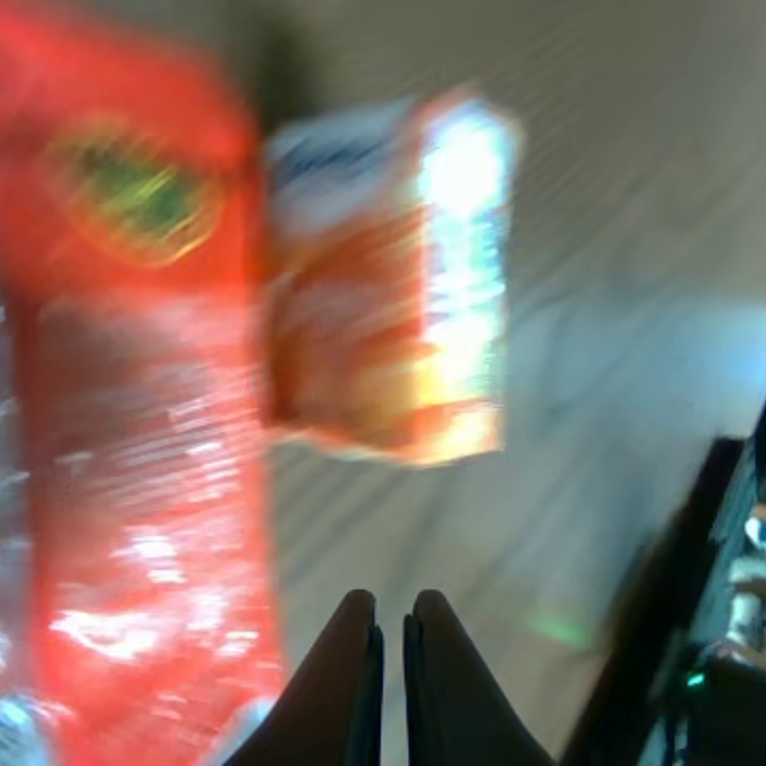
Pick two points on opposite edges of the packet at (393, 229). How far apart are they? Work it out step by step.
True size ≈ 7.3 cm
Opposite edges: (393, 103), (393, 458)
Size in the image = 458 − 103 = 355 px
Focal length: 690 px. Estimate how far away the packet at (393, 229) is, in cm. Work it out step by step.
Depth = focal length × true size ÷ size in the image = 690 × 7.3 ÷ 355 = 14.2 cm
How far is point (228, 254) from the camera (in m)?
0.128
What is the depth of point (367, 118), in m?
0.145
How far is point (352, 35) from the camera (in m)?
0.189
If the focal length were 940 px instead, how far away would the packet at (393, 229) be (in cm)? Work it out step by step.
Depth = focal length × true size ÷ size in the image = 940 × 7.3 ÷ 355 = 19.3 cm
